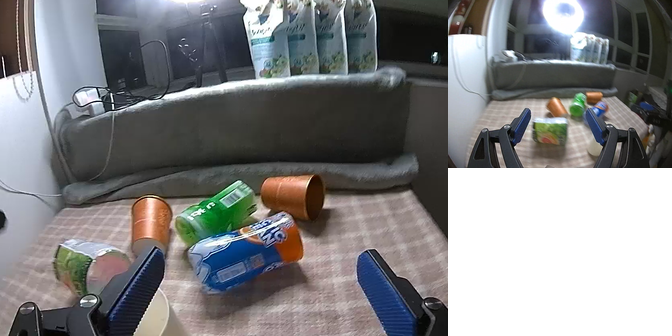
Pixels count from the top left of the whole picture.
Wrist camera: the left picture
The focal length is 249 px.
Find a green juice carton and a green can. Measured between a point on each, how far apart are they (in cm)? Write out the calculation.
Green juice carton: at (85, 263), depth ≈ 21.5 cm
Green can: at (217, 217), depth ≈ 33.1 cm
Difference in the image plane ≈ 14.0 cm
Depth difference = 33.1 − 21.5 = 11.6 cm
Distance = √(difference in the image plane² + depth difference²) = √(14.0² + 11.6²) = 18.2 cm
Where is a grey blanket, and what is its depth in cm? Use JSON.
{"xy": [237, 120], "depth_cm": 45.2}
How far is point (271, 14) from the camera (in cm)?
45.1
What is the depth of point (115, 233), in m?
0.40
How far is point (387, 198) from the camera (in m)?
0.39
